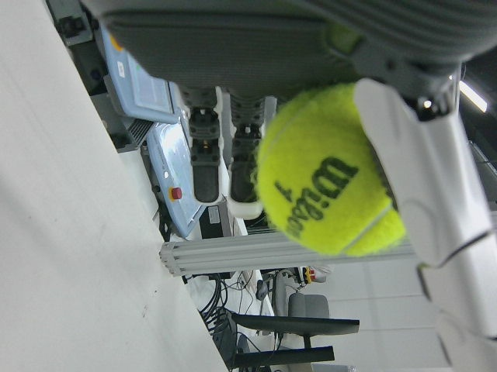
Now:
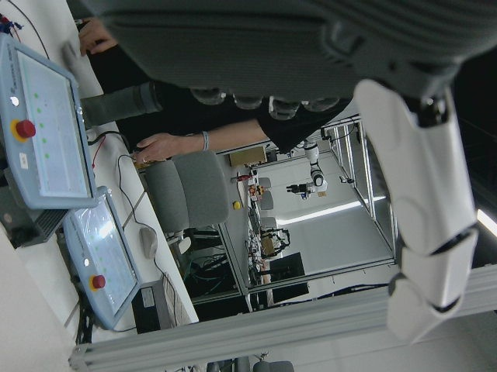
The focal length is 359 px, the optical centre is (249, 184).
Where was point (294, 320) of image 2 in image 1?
hidden
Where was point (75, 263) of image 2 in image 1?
[157, 174]
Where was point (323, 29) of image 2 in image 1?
on the gripper
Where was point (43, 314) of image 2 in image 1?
[137, 212]
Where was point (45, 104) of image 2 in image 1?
hidden
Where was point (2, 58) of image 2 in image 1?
out of view
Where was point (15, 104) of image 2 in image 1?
hidden
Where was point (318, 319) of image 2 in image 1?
hidden
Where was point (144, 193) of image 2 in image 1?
hidden
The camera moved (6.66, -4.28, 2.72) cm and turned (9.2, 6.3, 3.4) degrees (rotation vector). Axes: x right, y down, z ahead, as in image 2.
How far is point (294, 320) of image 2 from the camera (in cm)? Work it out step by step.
Same point in image 1: hidden, so can't triangulate
Depth by eye ≈ 56.7 cm
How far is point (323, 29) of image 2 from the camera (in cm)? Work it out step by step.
Same point in image 1: it moves with the camera, so can't triangulate
Depth by eye ≈ 7.7 cm
